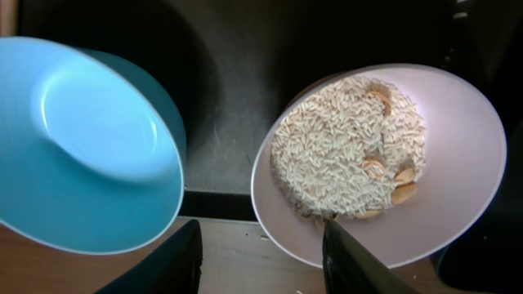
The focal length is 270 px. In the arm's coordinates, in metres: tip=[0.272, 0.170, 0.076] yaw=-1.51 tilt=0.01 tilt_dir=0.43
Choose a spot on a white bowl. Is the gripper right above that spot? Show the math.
White bowl: pixel (420, 225)
Where the gripper would land: (259, 178)
Offset right in the picture ≈ 0.096 m
Offset up in the picture ≈ -0.036 m
Picture right, in the arm's axes = (cos(yaw), sin(yaw)) = (cos(-1.51), sin(-1.51)) = (0.061, -0.998)
Picture up, in the arm's axes = (-sin(yaw), cos(yaw)) = (0.998, 0.061)
Move = offset right * picture right + offset up * picture up = 0.096 * (0.061, -0.998) + (-0.036) * (0.998, 0.061) = (-0.030, -0.098) m
Goal = tip + move = (0.272, 0.170) + (-0.030, -0.098) = (0.242, 0.072) m
Distance to move = sqrt((-0.030)^2 + (-0.098)^2) = 0.102 m
Lined up (within 0.02 m)? 0.102 >= 0.02, so no
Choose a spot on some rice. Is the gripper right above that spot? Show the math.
Rice: pixel (340, 129)
Where the gripper would land: (259, 178)
Offset right in the picture ≈ 0.047 m
Offset up in the picture ≈ 0.016 m
Picture right, in the arm's axes = (cos(yaw), sin(yaw)) = (cos(-1.51), sin(-1.51)) = (0.061, -0.998)
Picture up, in the arm's axes = (-sin(yaw), cos(yaw)) = (0.998, 0.061)
Move = offset right * picture right + offset up * picture up = 0.047 * (0.061, -0.998) + 0.016 * (0.998, 0.061) = (0.019, -0.046) m
Goal = tip + move = (0.272, 0.170) + (0.019, -0.046) = (0.291, 0.124) m
Distance to move = sqrt(0.019^2 + (-0.046)^2) = 0.050 m
Lined up (within 0.02 m)? 0.050 >= 0.02, so no
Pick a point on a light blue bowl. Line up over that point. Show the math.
Light blue bowl: pixel (93, 147)
Where the gripper would land: (259, 178)
Offset right in the picture ≈ -0.110 m
Offset up in the picture ≈ 0.000 m
Picture right, in the arm's axes = (cos(yaw), sin(yaw)) = (cos(-1.51), sin(-1.51)) = (0.061, -0.998)
Picture up, in the arm's axes = (-sin(yaw), cos(yaw)) = (0.998, 0.061)
Move = offset right * picture right + offset up * picture up = -0.110 * (0.061, -0.998) + 0.000 * (0.998, 0.061) = (-0.007, 0.110) m
Goal = tip + move = (0.272, 0.170) + (-0.007, 0.110) = (0.265, 0.280) m
Distance to move = sqrt((-0.007)^2 + 0.110^2) = 0.110 m
Lined up to begin with (within 0.02 m)? 0.110 >= 0.02, so no
